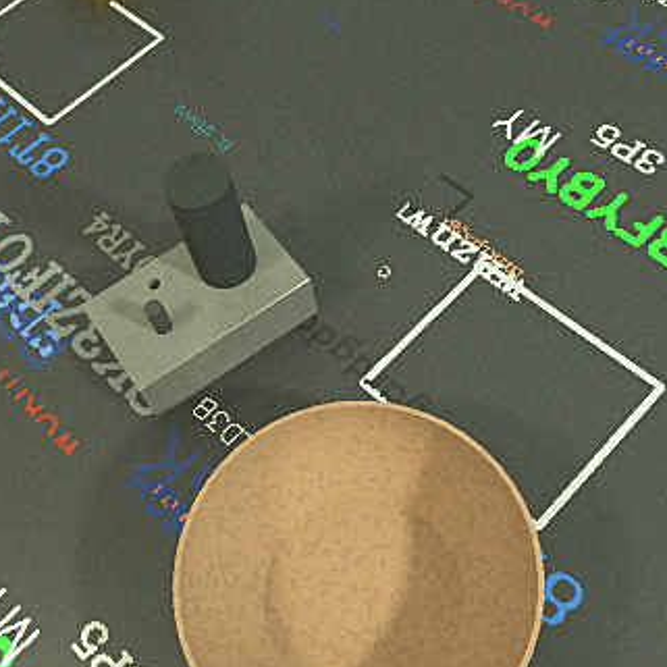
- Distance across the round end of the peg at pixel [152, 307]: 0.8cm
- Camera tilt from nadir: 29 deg
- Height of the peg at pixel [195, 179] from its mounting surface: 5.4cm
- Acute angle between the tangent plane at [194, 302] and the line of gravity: 90 deg
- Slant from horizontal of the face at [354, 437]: 62 deg
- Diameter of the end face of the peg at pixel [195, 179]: 2.5cm
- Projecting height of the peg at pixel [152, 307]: 1.5cm
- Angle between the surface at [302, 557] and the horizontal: 0 deg
